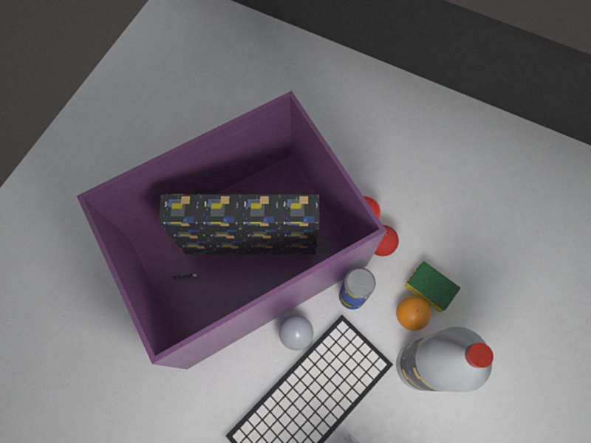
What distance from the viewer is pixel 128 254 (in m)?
0.859

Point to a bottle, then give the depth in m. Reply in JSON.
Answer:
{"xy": [445, 362], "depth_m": 0.617}

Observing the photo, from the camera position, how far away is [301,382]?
0.838 meters

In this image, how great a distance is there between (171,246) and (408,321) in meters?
0.488

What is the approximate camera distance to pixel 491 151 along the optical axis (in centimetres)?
101.3

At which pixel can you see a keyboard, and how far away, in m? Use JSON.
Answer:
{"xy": [315, 390], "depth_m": 0.834}

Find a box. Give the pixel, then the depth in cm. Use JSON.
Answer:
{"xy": [241, 223], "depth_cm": 75.6}

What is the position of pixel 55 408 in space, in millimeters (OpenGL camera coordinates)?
(-437, -342, -842)

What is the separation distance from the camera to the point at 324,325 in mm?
889

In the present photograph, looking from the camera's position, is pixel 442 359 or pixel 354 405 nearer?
pixel 442 359

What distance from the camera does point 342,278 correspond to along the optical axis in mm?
906

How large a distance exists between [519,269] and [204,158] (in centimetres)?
65.5

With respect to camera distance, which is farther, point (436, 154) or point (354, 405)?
point (436, 154)

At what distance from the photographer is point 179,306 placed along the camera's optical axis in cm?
90.0

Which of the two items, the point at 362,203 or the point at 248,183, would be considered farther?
the point at 248,183

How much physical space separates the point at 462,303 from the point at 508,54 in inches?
19.62

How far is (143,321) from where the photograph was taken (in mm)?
703

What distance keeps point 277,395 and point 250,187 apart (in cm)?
41.9

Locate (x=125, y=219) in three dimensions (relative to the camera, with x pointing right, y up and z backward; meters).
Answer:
(-0.323, 0.004, -0.875)

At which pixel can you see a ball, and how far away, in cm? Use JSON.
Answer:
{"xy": [295, 332], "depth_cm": 82.1}

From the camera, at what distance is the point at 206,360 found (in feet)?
2.850
